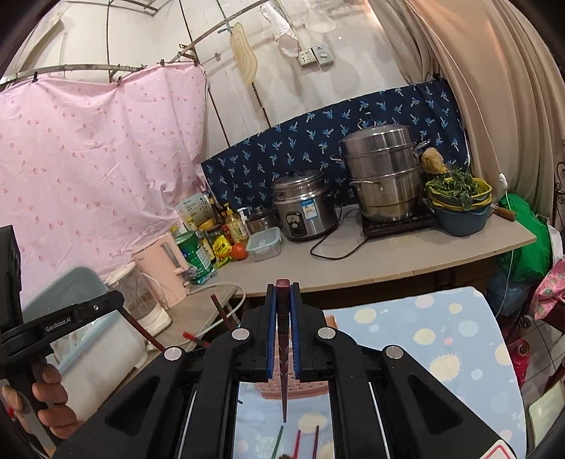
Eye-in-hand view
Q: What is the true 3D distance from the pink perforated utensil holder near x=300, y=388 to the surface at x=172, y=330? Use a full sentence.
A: The distance of the pink perforated utensil holder near x=300, y=388 from the surface at x=172, y=330 is about 444 mm.
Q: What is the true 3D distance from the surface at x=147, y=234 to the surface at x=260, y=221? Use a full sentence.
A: The distance of the surface at x=147, y=234 from the surface at x=260, y=221 is about 562 mm.
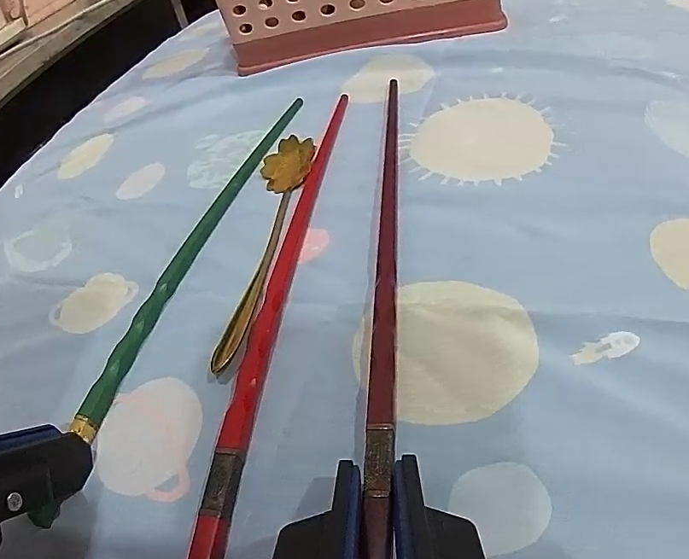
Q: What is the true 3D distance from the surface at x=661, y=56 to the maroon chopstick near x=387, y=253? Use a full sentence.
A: The distance of the surface at x=661, y=56 from the maroon chopstick near x=387, y=253 is about 215 mm.
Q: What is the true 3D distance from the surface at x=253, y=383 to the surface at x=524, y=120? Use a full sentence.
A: The distance of the surface at x=253, y=383 from the surface at x=524, y=120 is about 162 mm.
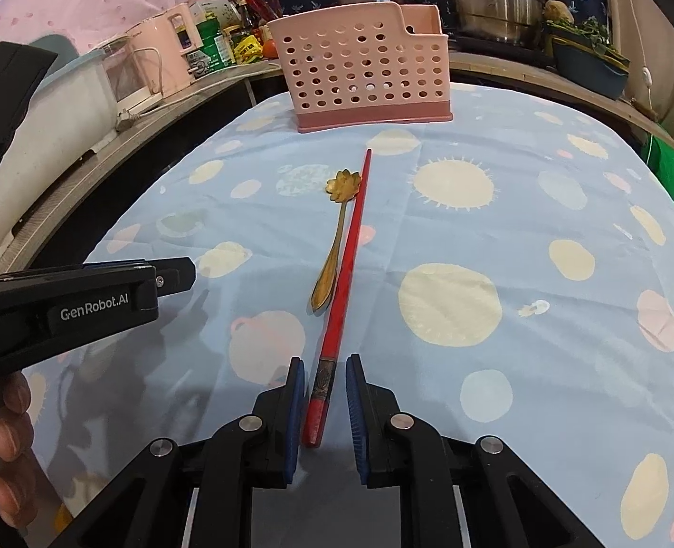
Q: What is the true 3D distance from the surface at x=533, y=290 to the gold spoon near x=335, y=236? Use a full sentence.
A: The distance of the surface at x=533, y=290 from the gold spoon near x=335, y=236 is about 123 mm.
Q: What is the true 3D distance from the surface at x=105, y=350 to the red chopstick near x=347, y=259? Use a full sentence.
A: The distance of the surface at x=105, y=350 from the red chopstick near x=347, y=259 is about 181 mm.
